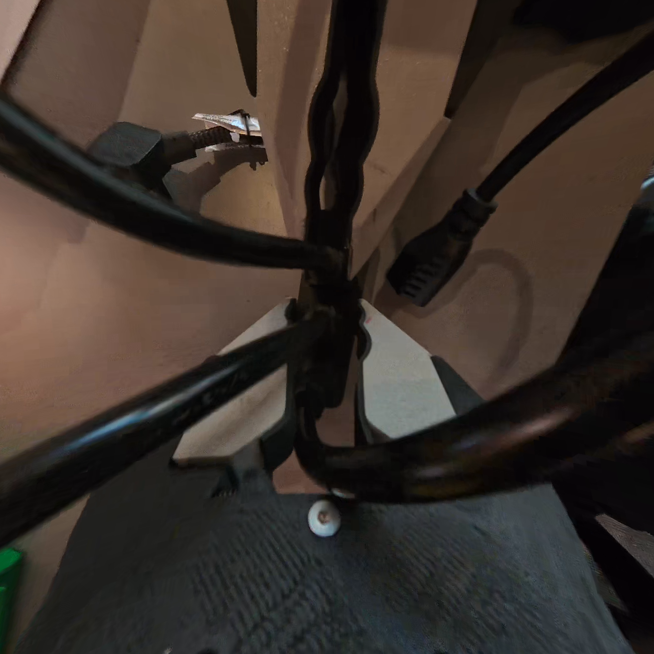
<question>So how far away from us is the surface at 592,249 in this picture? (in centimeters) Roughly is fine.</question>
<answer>approximately 17 cm</answer>
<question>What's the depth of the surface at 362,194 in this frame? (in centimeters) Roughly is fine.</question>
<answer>approximately 10 cm</answer>
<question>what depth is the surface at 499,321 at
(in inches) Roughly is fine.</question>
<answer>approximately 7 in</answer>
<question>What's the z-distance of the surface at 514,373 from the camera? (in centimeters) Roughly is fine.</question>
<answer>approximately 18 cm</answer>
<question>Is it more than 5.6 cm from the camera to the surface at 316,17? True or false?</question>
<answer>true</answer>
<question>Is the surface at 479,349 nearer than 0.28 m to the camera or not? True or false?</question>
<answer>true</answer>
